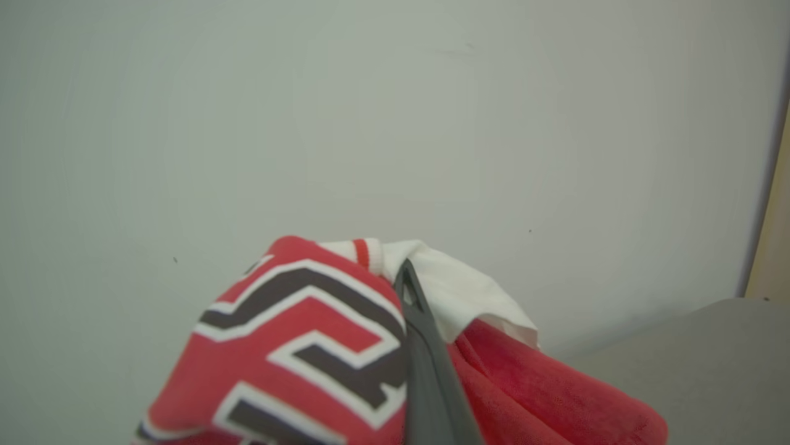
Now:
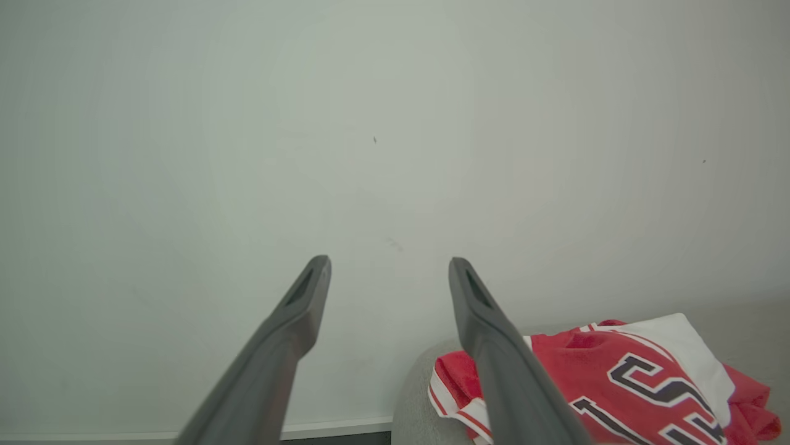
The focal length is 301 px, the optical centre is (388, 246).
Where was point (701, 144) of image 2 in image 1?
[573, 204]
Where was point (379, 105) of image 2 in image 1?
[211, 207]
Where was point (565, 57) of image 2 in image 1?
[418, 137]
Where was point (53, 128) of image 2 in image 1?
out of view
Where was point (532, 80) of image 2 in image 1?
[387, 163]
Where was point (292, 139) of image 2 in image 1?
[110, 257]
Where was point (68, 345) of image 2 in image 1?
out of view
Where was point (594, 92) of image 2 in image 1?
[455, 168]
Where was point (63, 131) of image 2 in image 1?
out of view
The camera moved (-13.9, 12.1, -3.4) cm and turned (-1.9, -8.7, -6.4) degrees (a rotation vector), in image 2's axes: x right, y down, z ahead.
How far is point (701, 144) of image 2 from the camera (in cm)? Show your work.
Match in image 1: (573, 204)
Lens distortion: too large to triangulate
Estimated depth ~ 46.2 cm
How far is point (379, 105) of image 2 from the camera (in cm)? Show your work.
Match in image 1: (211, 207)
Lens distortion: small
Without the rotation = (211, 207) rotated by (1.9, 8.7, 6.4) degrees = (272, 184)
Disparity in x = 272 - 379 = -107 px
Pixels from centre = 272 - 388 = -116 px
Depth = (focal length * move right - pixels from centre * move ahead) / disparity = (301 * (-13.9) - (-116) * (-3.4)) / (-107) = (-4183.9 - 394.4) / (-107) = -4578.3 / (-107) = 42.8 cm
